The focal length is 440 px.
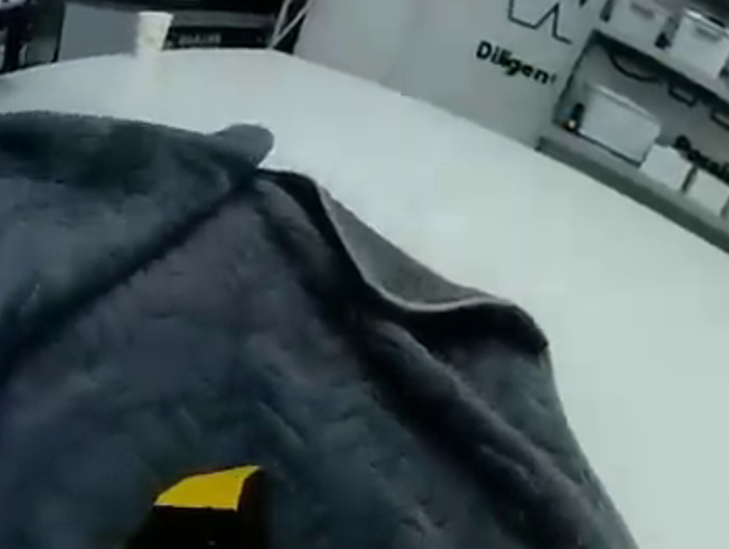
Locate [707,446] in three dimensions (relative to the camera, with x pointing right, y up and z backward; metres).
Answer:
(0.222, -0.120, -0.213)

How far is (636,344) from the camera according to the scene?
0.305 metres

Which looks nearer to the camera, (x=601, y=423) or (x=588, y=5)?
(x=601, y=423)

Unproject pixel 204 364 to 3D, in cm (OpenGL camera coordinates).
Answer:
(-7.5, -3.9, -19.0)

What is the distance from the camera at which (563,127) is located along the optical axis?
1956 millimetres

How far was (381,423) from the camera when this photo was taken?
7.26 inches

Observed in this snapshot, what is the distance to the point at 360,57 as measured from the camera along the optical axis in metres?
2.580

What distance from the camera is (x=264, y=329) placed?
0.217m

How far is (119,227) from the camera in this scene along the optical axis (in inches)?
9.01

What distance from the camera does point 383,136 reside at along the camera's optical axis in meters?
0.596

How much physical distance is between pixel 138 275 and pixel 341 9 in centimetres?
279.1

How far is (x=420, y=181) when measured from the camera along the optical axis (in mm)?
477

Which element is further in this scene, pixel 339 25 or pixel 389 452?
pixel 339 25

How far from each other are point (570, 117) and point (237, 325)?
2.226 metres

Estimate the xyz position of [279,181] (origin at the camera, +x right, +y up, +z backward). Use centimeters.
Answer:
(-6.8, 6.9, -33.0)

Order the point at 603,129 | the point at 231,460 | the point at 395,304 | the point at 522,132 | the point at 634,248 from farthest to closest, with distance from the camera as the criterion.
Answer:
the point at 522,132, the point at 603,129, the point at 634,248, the point at 395,304, the point at 231,460

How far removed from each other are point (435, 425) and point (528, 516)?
5.7cm

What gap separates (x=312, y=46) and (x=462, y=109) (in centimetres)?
108.2

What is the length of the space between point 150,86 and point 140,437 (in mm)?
556

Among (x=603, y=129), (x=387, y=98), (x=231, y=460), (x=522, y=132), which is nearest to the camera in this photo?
(x=231, y=460)

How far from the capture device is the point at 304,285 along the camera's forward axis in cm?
25.4

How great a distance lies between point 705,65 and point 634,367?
6.151 feet

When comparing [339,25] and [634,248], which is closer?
[634,248]
